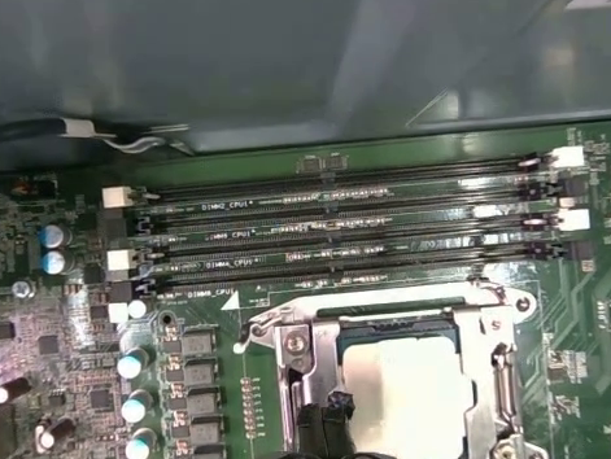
Please report the distance between the lens and pixel (179,280). Roughly is fine. Write numbers in words.
Answer: eighteen centimetres
Out of pixel (119,406) and pixel (7,141), which one is the farther away?
Answer: pixel (119,406)
Looking at this photo, what's the depth of pixel (121,288)? Roughly is fine. Write numbers in words.
Answer: seventeen centimetres
How far would I have to move to get from pixel (119,406) to pixel (179,280) in a straight line? Roughly is fine. Write numbers in words.
Answer: five centimetres
Length of the straight line joining pixel (121,288) and pixel (249,280)? Roughly is fine. Write numbers in words.
Answer: four centimetres
How far does pixel (488,383) lie from the point of view of this shot? Roughly is fine. Write numbers in words.
Answer: eighteen centimetres
